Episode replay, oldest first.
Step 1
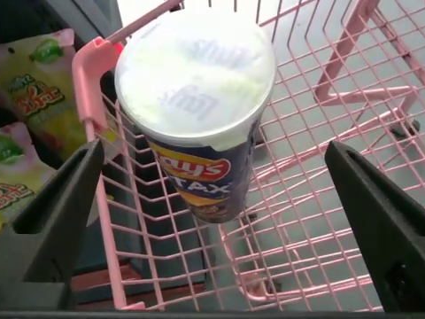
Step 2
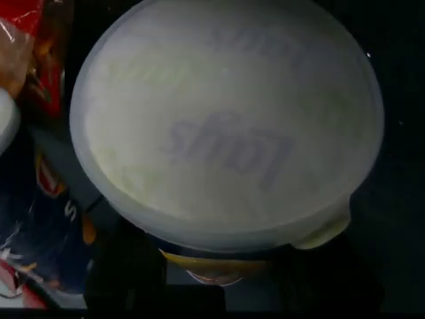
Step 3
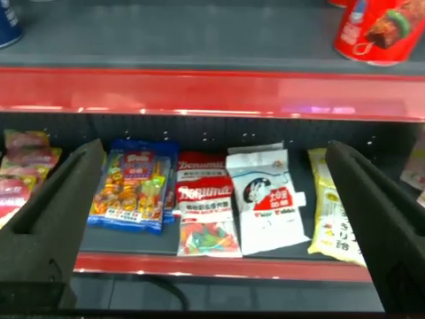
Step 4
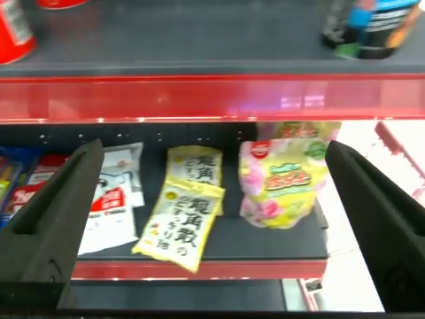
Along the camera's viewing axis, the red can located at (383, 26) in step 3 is twenty-five centimetres out.
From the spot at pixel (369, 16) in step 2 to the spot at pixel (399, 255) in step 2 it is twenty-four centimetres.
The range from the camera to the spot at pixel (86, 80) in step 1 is twenty-five centimetres.
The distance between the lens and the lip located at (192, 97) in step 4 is twenty-five centimetres.
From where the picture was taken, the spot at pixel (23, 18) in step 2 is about thirty-two centimetres away.
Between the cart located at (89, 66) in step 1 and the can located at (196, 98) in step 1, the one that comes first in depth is the can.
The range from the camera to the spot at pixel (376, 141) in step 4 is fifty-five centimetres.
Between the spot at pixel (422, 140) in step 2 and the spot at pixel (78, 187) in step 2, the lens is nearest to the spot at pixel (422, 140) in step 2.
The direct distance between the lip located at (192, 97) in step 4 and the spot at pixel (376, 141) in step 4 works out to forty-three centimetres.
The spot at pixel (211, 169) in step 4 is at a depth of sixty-eight centimetres.
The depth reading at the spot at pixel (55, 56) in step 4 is twenty-five centimetres.
